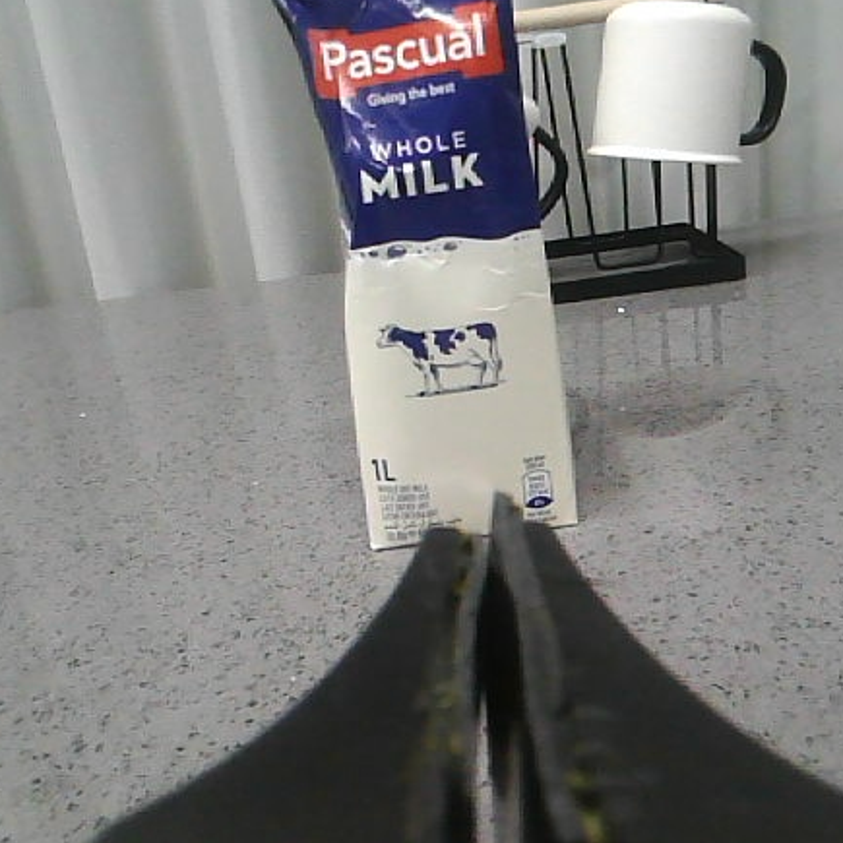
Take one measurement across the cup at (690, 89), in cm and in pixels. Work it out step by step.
Physical size ~ 8.5 cm
Opposite edges: (683, 159), (699, 3)
Apparent size = sqrt((699 - 683)**2 + (159 - 3)**2) = 157 px
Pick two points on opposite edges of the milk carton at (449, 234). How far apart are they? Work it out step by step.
Physical size ~ 5.9 cm
Opposite edges: (348, 247), (538, 224)
Apparent size = sqrt((538 - 348)**2 + (247 - 224)**2) = 191 px
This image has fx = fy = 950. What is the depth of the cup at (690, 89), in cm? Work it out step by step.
Distance = focal length * physical size / apparent size = 950 * 8.5 / 157 = 51.4 cm
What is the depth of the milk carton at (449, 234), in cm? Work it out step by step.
Distance = focal length * physical size / apparent size = 950 * 5.9 / 191 = 29.3 cm
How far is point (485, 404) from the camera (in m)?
0.315
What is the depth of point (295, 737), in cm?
6.9
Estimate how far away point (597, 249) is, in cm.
72.1
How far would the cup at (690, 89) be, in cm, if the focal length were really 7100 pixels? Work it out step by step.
Distance = focal length * physical size / apparent size = 7100 * 8.5 / 157 = 384.4 cm
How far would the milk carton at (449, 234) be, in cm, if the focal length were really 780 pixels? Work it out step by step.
Distance = focal length * physical size / apparent size = 780 * 5.9 / 191 = 24.1 cm
